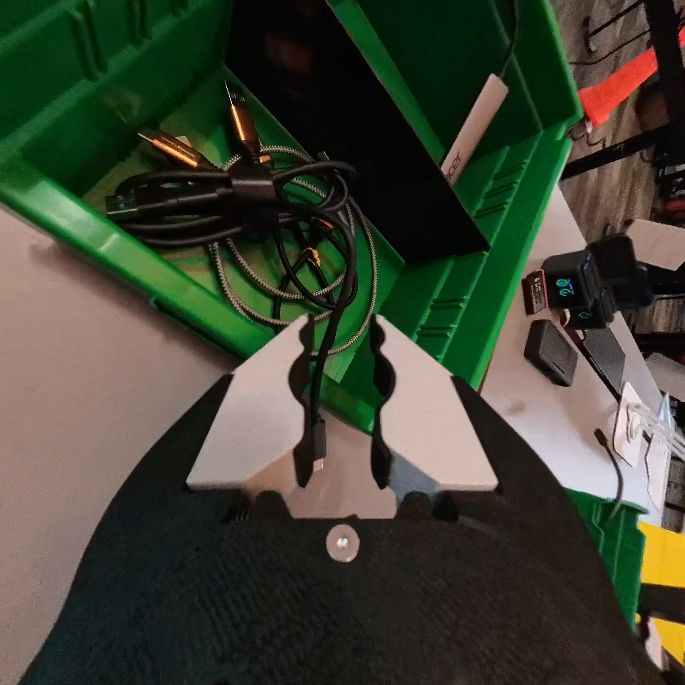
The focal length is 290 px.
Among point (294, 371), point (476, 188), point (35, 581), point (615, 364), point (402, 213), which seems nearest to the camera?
point (294, 371)

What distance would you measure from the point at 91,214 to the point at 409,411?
5.24 inches

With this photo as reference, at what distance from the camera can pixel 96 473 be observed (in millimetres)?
149

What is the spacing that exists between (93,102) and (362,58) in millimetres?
117

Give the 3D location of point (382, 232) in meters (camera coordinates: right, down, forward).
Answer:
(0.034, -0.092, 0.240)

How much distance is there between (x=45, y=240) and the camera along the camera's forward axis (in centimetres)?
13.6

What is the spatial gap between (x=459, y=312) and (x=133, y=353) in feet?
0.636

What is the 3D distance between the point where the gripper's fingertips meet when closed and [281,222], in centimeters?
6.6

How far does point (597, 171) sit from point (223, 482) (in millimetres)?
3639

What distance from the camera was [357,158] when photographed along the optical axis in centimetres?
18.8

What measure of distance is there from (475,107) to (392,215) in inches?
3.87

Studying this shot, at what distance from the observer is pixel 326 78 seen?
15.4 centimetres

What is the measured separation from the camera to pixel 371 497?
253mm

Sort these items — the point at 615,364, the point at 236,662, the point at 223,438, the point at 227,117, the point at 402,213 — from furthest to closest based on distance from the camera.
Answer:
1. the point at 615,364
2. the point at 402,213
3. the point at 227,117
4. the point at 223,438
5. the point at 236,662

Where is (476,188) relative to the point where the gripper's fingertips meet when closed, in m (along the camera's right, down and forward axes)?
(0.118, -0.122, 0.101)

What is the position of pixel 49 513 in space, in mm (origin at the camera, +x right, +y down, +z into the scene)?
(-142, 83, 140)

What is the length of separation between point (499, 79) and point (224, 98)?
19.3cm

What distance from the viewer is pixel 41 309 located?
13.6 cm

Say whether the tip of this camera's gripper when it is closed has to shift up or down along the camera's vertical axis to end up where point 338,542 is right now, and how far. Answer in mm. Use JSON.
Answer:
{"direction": "down", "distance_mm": 51}

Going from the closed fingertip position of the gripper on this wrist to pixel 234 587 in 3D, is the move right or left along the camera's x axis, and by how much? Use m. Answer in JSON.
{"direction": "left", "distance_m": 0.017}

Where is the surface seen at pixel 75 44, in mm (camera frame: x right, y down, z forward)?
(-84, -94, 91)

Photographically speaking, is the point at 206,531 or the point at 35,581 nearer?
the point at 206,531

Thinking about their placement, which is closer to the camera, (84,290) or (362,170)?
(84,290)

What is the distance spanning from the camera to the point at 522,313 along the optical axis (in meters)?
0.398

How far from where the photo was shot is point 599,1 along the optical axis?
92.83 inches

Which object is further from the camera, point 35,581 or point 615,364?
point 615,364

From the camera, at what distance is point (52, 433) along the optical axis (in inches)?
5.49
